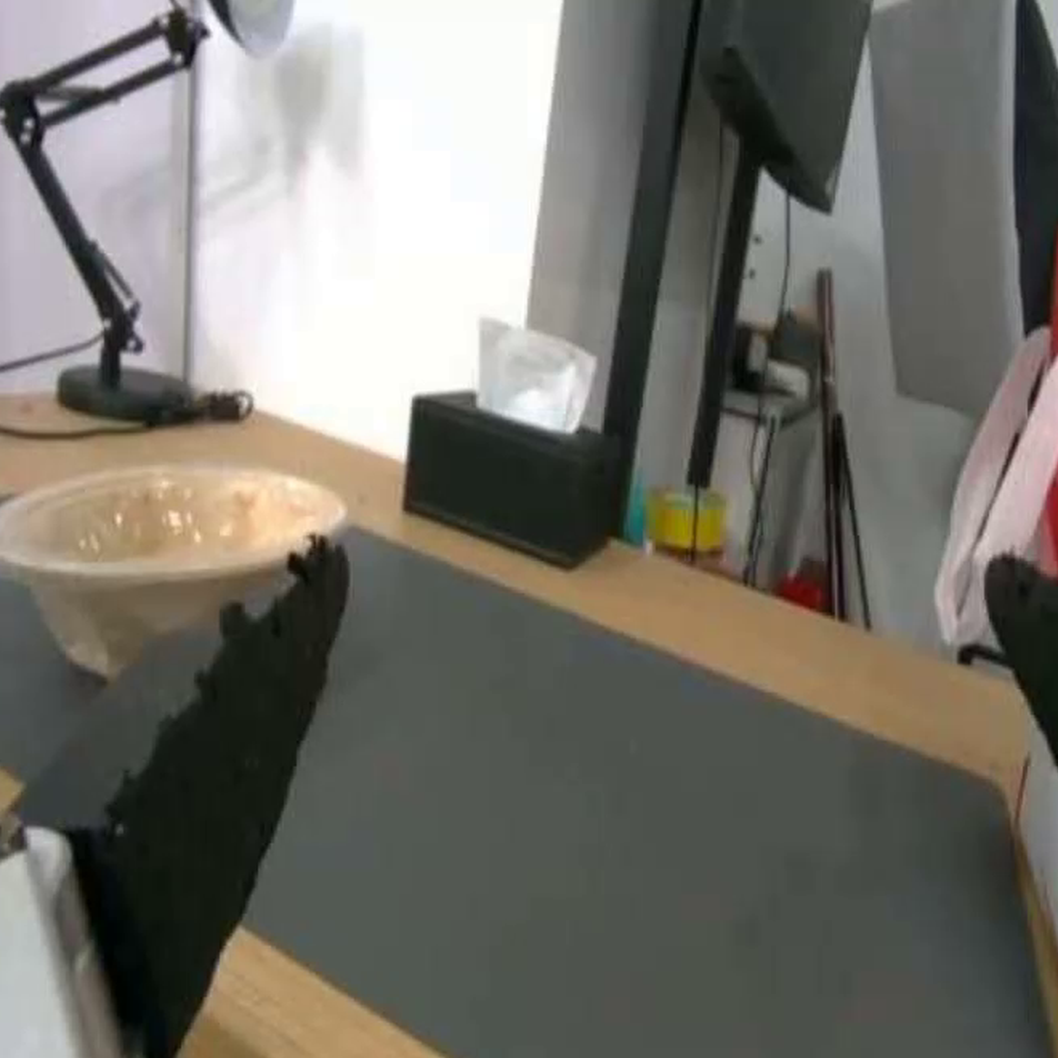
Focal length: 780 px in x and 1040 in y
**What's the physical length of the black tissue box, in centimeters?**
Roughly 23.3cm.

